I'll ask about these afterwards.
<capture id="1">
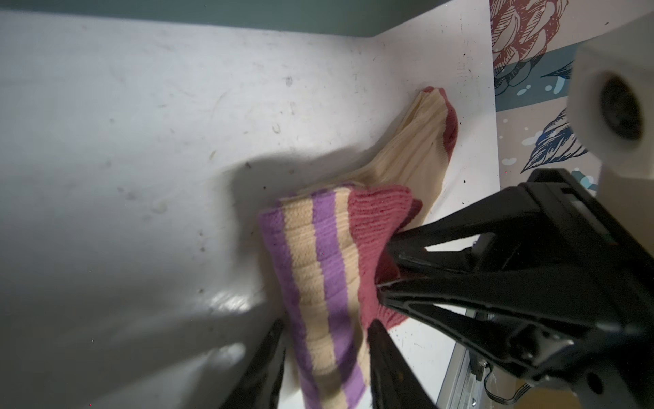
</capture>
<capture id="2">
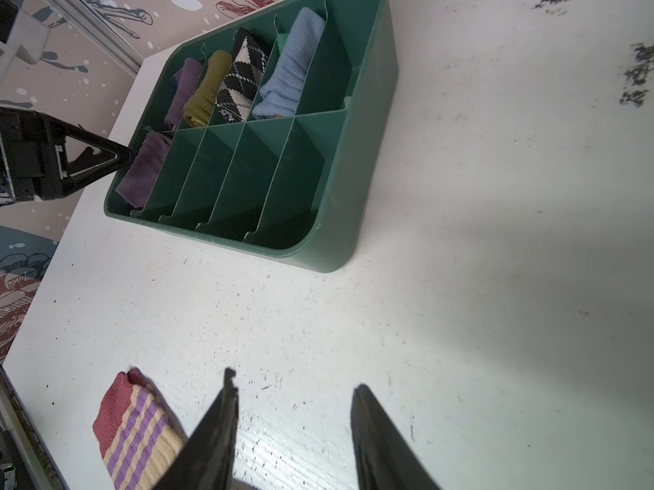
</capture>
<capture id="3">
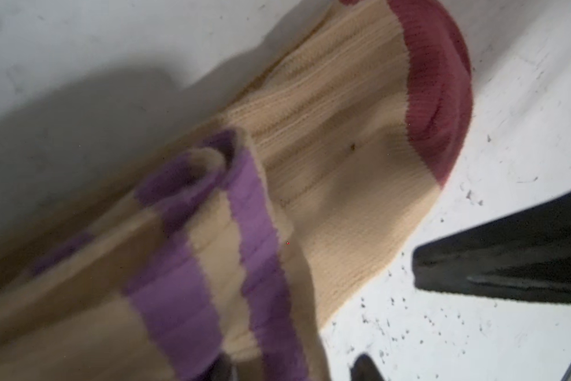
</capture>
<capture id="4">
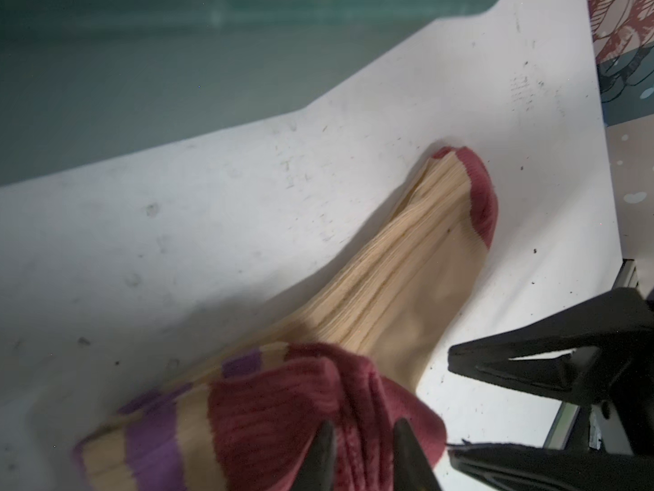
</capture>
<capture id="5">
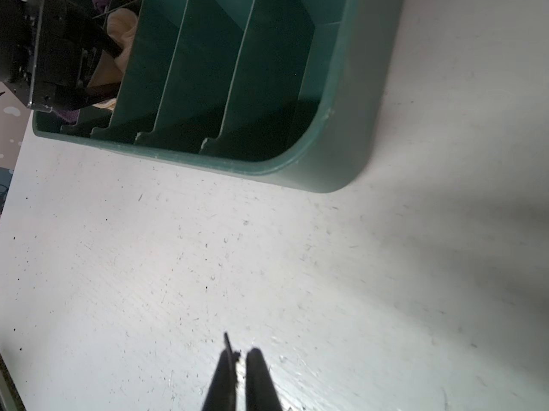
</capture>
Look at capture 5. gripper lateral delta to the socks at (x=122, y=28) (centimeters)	left: 8.8
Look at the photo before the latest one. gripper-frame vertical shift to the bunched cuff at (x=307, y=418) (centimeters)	up: 0.6
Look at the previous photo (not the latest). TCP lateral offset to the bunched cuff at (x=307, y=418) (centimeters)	left: 1.6
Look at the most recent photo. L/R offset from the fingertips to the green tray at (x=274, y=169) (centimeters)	right: 1.5
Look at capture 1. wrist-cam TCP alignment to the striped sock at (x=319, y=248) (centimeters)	left: 0.2, then up: 3.8
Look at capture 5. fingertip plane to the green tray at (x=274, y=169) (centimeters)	4.0
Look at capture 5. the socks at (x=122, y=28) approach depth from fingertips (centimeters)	19.5
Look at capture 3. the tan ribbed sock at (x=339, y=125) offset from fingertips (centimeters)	right: 1.6, then up: 4.3, then forward: 4.6
